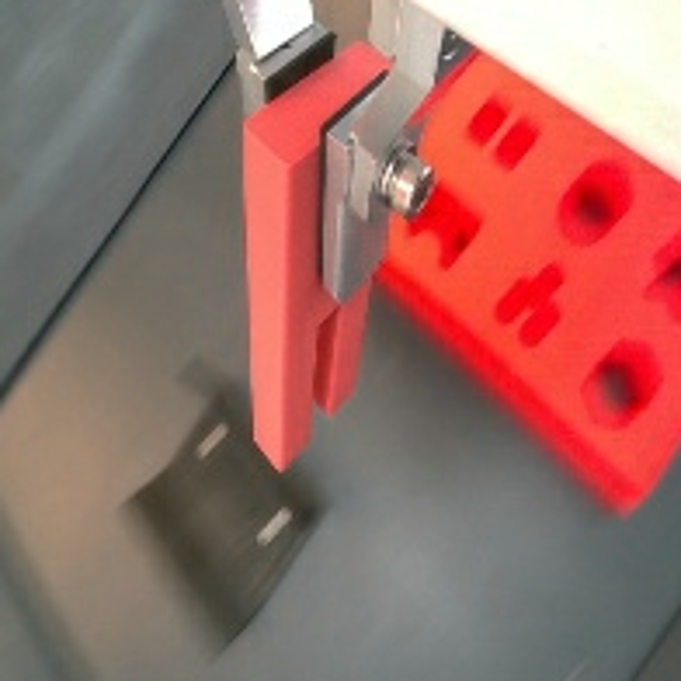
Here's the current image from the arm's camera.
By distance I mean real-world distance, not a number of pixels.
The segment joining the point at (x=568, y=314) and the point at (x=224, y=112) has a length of 33.0 cm.
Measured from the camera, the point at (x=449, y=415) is 42.7 cm away.
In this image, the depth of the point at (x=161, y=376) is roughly 47.4 cm.
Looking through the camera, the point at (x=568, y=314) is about 37.5 cm away.
